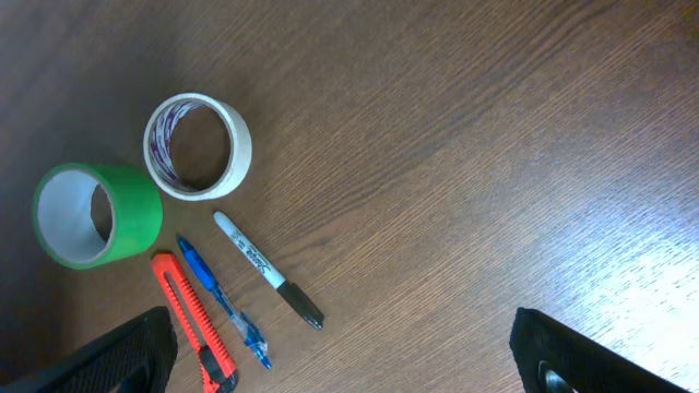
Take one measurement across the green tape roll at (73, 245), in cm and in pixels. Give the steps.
True size ≈ 8.2 cm
Edge pixels: (97, 166), (97, 265)
Size in pixels = 265 − 166 = 99 px
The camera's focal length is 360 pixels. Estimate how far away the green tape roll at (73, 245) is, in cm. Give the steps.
Distance = focal length × true size ÷ size in pixels = 360 × 8.2 ÷ 99 = 29.8 cm
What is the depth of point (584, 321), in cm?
26.6
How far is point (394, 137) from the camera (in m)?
0.286
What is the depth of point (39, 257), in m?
0.367
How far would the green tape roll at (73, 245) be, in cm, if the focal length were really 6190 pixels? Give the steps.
Distance = focal length × true size ÷ size in pixels = 6190 × 8.2 ÷ 99 = 512.7 cm
